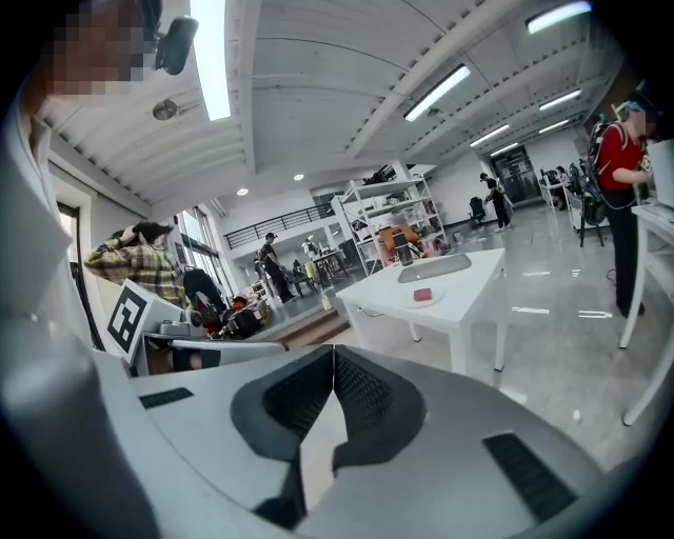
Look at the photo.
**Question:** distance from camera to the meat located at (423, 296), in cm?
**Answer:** 50.6

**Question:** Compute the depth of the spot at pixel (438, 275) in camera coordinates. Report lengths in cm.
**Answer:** 65.9

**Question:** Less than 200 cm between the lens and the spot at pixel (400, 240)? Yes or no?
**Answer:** yes

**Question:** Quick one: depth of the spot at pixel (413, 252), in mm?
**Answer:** 2109

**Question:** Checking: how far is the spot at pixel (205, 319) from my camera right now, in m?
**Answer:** 2.198

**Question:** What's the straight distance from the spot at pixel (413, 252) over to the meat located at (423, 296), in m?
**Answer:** 1.810

